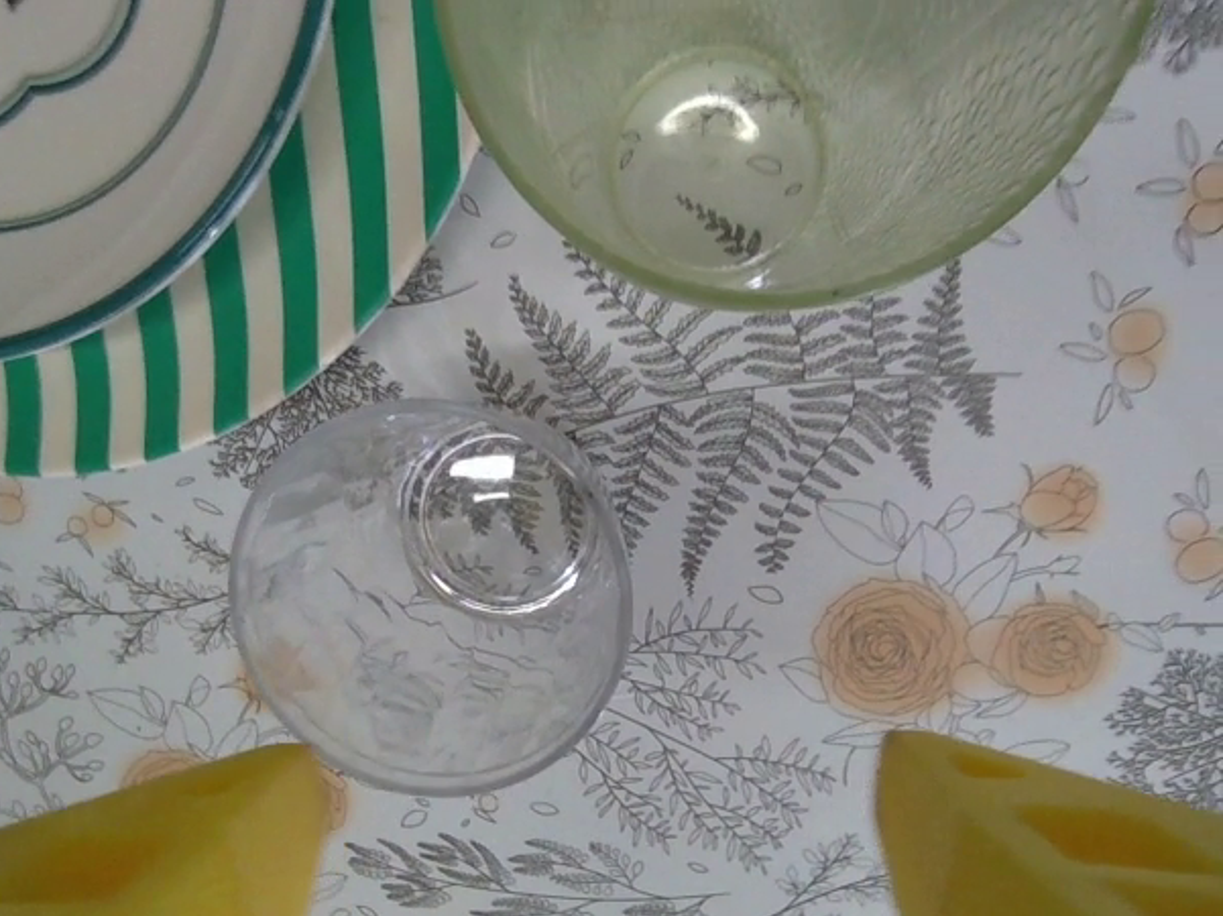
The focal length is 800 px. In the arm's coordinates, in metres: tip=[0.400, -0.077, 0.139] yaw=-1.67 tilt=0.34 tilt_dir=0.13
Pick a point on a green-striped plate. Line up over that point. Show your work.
Green-striped plate: at (226, 281)
Spot straight below the gripper: (626, 559)
Offset right in the picture ≈ -0.097 m
Offset up in the picture ≈ 0.074 m
Picture right, in the arm's axes = (cos(yaw), sin(yaw)) = (cos(-1.67), sin(-1.67)) = (-0.099, -0.995)
Picture up, in the arm's axes = (-sin(yaw), cos(yaw)) = (0.995, -0.099)
Move = offset right × picture right + offset up × picture up = -0.097 × (-0.099, -0.995) + 0.074 × (0.995, -0.099) = (0.083, 0.089) m
New position = tip + move = (0.400, -0.077) + (0.083, 0.089) = (0.483, 0.012) m
Distance to move = √(0.083² + 0.089²) = 0.122 m
Lined up already (within 0.02 m)? 0.122 ≥ 0.02, so no
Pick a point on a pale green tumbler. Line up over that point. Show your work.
Pale green tumbler: at (796, 119)
Spot straight below the gripper: (626, 559)
Offset right in the picture ≈ 0.043 m
Offset up in the picture ≈ 0.110 m
Picture right, in the arm's axes = (cos(yaw), sin(yaw)) = (cos(-1.67), sin(-1.67)) = (-0.099, -0.995)
Picture up, in the arm's axes = (-sin(yaw), cos(yaw)) = (0.995, -0.099)
Move = offset right × picture right + offset up × picture up = 0.043 × (-0.099, -0.995) + 0.110 × (0.995, -0.099) = (0.105, -0.054) m
New position = tip + move = (0.400, -0.077) + (0.105, -0.054) = (0.505, -0.131) m
Distance to move = √(0.105² + (-0.054)²) = 0.118 m
Lined up already (within 0.02 m)? 0.118 ≥ 0.02, so no
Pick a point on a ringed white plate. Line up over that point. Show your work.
Ringed white plate: at (43, 159)
Spot straight below the gripper: (626, 559)
Offset right in the picture ≈ -0.138 m
Offset up in the picture ≈ 0.103 m
Picture right, in the arm's axes = (cos(yaw), sin(yaw)) = (cos(-1.67), sin(-1.67)) = (-0.099, -0.995)
Picture up, in the arm's axes = (-sin(yaw), cos(yaw)) = (0.995, -0.099)
Move = offset right × picture right + offset up × picture up = -0.138 × (-0.099, -0.995) + 0.103 × (0.995, -0.099) = (0.116, 0.127) m
New position = tip + move = (0.400, -0.077) + (0.116, 0.127) = (0.516, 0.050) m
Distance to move = √(0.116² + 0.127²) = 0.172 m
Lined up already (within 0.02 m)? 0.172 ≥ 0.02, so no
